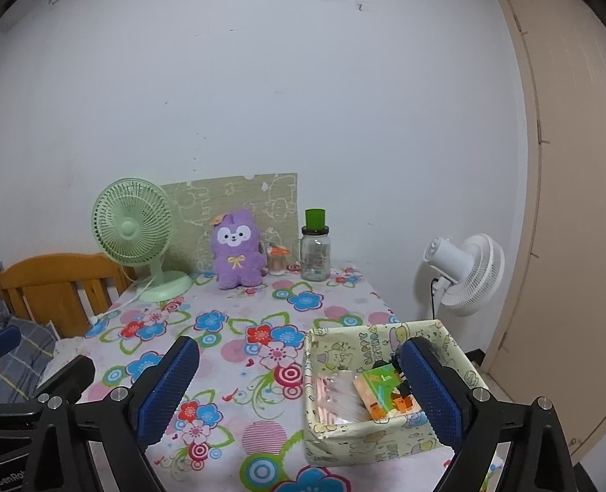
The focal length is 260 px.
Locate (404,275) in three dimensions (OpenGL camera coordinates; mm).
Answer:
(374, -105, -904)

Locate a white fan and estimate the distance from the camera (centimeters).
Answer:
(465, 273), 70.6 centimeters

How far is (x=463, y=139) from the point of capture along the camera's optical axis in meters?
0.78

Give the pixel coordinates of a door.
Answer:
(575, 231)

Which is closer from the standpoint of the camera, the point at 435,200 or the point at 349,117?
the point at 349,117

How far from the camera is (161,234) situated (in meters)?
0.54

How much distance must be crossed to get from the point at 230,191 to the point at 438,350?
66.1cm

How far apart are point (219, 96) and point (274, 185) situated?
0.32 m

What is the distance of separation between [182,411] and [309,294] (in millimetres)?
402

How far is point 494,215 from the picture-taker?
890 mm

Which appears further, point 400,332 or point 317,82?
point 317,82

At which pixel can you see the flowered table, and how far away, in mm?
[234,328], 490 mm

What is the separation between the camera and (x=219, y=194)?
28.66 inches

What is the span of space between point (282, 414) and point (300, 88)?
0.79m

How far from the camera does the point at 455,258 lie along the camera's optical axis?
709mm

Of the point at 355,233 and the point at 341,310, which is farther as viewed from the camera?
the point at 355,233

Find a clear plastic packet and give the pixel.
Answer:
(339, 395)

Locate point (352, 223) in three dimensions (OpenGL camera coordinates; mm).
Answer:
(156, 74, -816)

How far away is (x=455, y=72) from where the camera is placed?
68.8 centimetres

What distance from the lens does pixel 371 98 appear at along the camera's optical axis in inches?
27.69

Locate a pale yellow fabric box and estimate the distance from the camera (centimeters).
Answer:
[364,439], 18.4 centimeters

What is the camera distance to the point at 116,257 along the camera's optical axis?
1.689 ft
